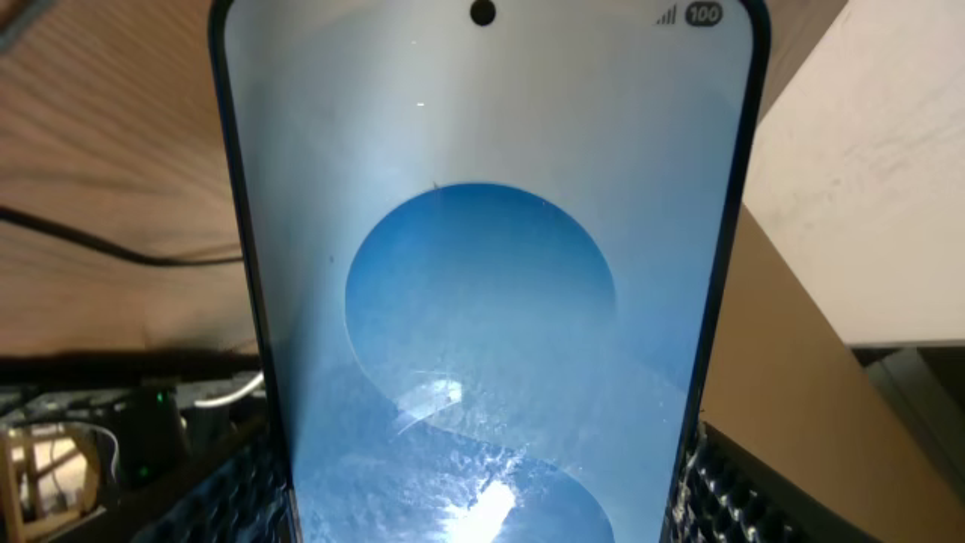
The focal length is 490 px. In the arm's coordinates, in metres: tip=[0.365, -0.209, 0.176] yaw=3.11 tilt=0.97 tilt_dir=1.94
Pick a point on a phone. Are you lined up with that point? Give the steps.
Phone: pixel (490, 145)
Going straight down, the gripper lands at: (481, 445)
Offset right in the image ≈ 0.023 m
Offset up in the image ≈ 0.037 m
Image right, in the arm's axes = (cos(yaw), sin(yaw)) = (cos(3.11), sin(3.11)) = (-1.000, 0.032)
Image up, in the arm's axes = (-sin(yaw), cos(yaw)) = (-0.032, -1.000)
Move = offset right × image right + offset up × image up = 0.023 × (-1.000, 0.032) + 0.037 × (-0.032, -1.000) = (-0.024, -0.036) m
New position = tip + move = (0.365, -0.209) + (-0.024, -0.036) = (0.341, -0.245) m
Distance to move = √((-0.024)² + (-0.036)²) = 0.043 m
Lined up (within 0.02 m)? 0.043 ≥ 0.02, so no
